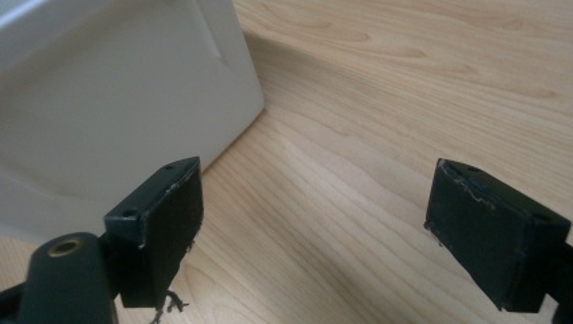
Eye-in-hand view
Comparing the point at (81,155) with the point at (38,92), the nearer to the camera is the point at (38,92).
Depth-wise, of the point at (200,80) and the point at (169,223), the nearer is the point at (169,223).
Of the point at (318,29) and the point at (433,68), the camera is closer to the point at (433,68).
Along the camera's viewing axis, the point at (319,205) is 17.5 centimetres out.
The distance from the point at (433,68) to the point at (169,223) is 21.2 centimetres.
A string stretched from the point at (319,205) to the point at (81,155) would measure 12.4 centimetres.
